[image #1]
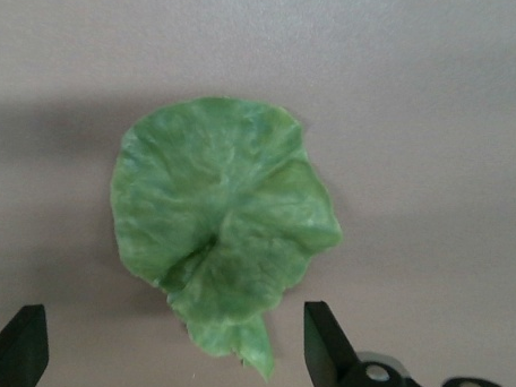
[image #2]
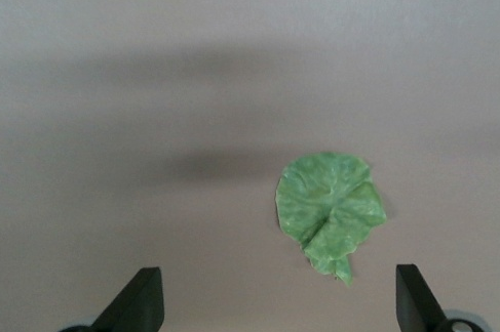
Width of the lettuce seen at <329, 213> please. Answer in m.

approximately 0.105 m

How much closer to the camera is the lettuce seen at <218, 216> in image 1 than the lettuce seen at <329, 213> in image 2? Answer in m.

0.182 m

